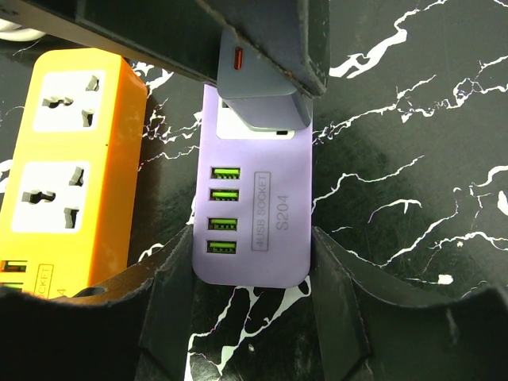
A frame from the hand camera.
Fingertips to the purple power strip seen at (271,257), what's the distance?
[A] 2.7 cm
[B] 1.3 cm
A
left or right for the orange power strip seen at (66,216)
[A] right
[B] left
B
